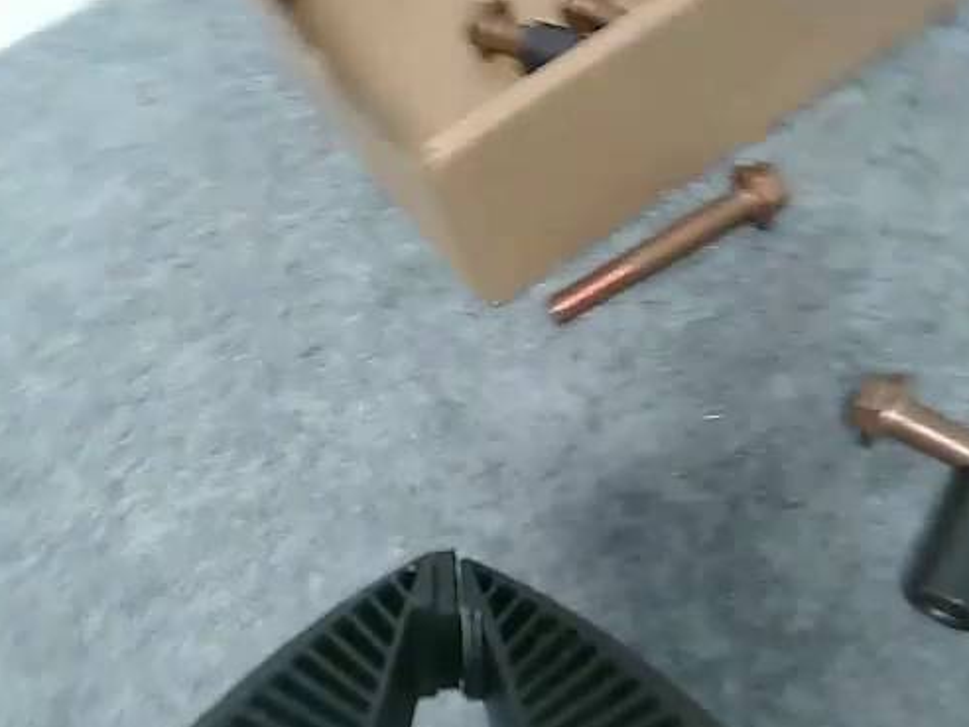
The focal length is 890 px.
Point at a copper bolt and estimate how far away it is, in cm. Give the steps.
Position in the image: (761, 194)
Edge pixels: (599, 303), (780, 176)
Apparent span = √((780 − 599)² + (303 − 176)²) = 221 px
Physical span ≈ 6.2 cm
Depth = focal length × physical span ÷ apparent span = 890 × 6.2 ÷ 221 = 25.0 cm
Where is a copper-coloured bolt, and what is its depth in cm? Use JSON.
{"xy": [589, 6], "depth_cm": 29.8}
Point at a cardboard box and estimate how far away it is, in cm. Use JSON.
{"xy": [516, 168], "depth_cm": 23.5}
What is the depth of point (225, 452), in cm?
26.9
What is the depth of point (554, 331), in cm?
26.4
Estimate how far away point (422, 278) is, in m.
0.282
